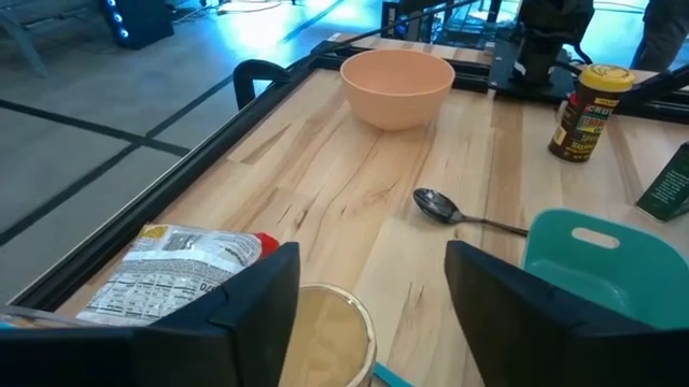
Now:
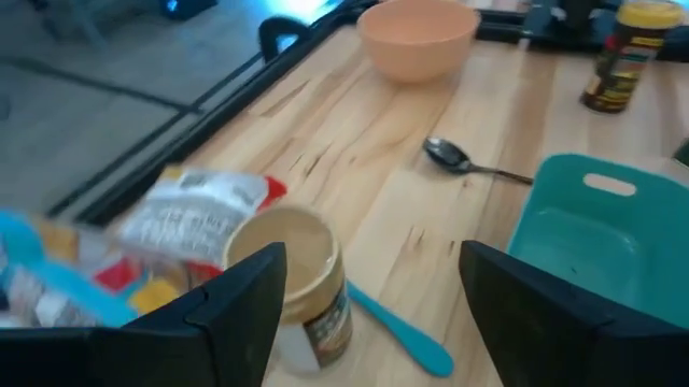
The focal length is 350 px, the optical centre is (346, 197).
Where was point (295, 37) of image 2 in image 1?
[271, 80]
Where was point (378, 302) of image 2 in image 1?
[387, 367]
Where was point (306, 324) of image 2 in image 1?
out of view
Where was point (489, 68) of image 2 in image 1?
[462, 116]
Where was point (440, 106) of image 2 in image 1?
[422, 154]
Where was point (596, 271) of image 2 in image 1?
hidden
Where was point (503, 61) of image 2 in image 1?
[473, 110]
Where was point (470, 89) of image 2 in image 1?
[448, 137]
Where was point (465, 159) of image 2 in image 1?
[455, 210]
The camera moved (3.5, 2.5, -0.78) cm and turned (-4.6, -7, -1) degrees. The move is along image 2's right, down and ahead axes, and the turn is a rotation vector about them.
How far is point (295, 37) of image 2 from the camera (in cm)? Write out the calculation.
Same point in image 1: (271, 80)
Lens distortion: small
Corrected for the turn = (271, 80) rotated by (4.6, 7, 1) degrees = (316, 49)
Shift in x = 316 − 295 = 21 px
Pixels from centre = 316 − 346 = -30 px
Depth = (focal length × move right − pixels from centre × move ahead) / shift = (350 × 3.5 − (-30) × (-0.78)) / 21 = (1225 − 23.4) / 21 = 1201.6 / 21 = 57.2 cm
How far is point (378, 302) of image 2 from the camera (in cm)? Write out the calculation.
Same point in image 1: (387, 367)
Lens distortion: small
Corrected for the turn = (387, 367) rotated by (4.6, 7, 1) degrees = (426, 338)
Shift in x = 426 − 378 = 48 px
Pixels from centre = 426 − 346 = 80 px
Depth = (focal length × move right − pixels from centre × move ahead) / shift = (350 × 3.5 − 80 × (-0.78)) / 48 = (1225 − (-62.4)) / 48 = 1287.4 / 48 = 26.8 cm
